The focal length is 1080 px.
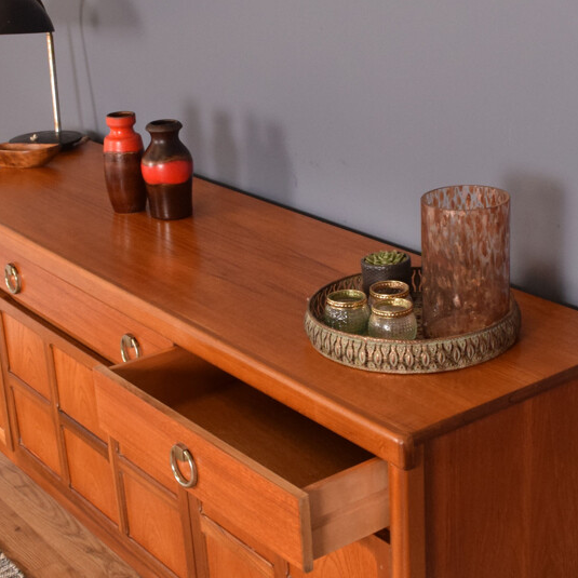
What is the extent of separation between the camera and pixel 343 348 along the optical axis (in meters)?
1.31

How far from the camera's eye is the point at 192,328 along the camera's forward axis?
4.81ft

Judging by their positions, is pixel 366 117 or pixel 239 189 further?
pixel 239 189

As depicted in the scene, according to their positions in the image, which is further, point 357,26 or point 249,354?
point 357,26

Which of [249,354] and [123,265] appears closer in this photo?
[249,354]

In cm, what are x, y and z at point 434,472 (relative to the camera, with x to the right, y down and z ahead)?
(16, 20, 119)

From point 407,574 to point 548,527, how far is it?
0.23 m

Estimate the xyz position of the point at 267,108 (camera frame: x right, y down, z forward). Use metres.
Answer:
(-0.04, -0.33, 1.98)

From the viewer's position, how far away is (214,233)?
6.05ft

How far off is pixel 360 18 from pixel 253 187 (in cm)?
47

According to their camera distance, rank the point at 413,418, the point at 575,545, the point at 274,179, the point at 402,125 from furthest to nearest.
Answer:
the point at 274,179
the point at 402,125
the point at 575,545
the point at 413,418

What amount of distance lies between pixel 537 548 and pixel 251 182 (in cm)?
99

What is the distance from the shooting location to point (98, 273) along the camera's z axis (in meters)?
1.68

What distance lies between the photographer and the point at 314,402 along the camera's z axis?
1.25 m

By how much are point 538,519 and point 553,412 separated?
143 mm

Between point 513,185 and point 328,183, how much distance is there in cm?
42

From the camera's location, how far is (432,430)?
1164 mm

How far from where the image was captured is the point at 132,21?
7.52 ft

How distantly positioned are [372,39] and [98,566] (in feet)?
4.03

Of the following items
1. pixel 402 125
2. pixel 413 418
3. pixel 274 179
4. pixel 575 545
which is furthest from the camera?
pixel 274 179

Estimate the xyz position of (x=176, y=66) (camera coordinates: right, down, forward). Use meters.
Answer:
(-0.23, -0.45, 2.20)

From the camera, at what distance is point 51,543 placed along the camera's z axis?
91.8 inches

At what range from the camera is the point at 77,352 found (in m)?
1.82
